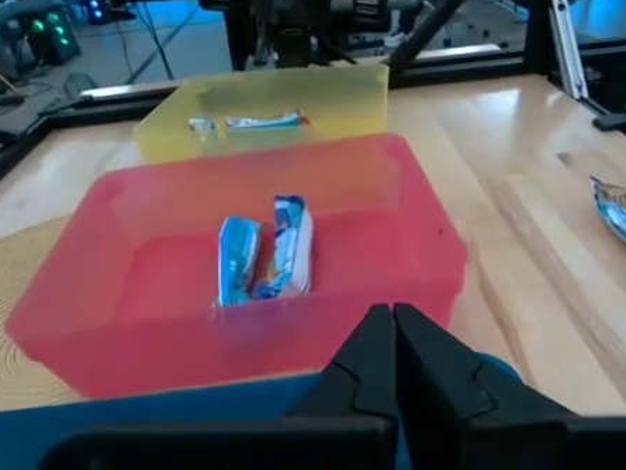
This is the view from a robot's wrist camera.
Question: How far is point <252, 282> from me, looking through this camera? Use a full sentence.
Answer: Point <252, 282> has a depth from the camera of 34 centimeters.

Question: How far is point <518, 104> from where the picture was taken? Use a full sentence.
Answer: In this image, the depth of point <518, 104> is roughly 57 centimeters.

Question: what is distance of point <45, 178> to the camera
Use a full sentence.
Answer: Relative to the camera, point <45, 178> sits at a depth of 56 centimeters.

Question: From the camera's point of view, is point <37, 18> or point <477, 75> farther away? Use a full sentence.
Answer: Of point <477, 75> and point <37, 18>, the more distant from the viewpoint is point <37, 18>.

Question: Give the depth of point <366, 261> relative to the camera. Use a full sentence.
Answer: In camera coordinates, point <366, 261> has a depth of 36 centimeters.

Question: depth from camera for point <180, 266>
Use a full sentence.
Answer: In camera coordinates, point <180, 266> has a depth of 38 centimeters.

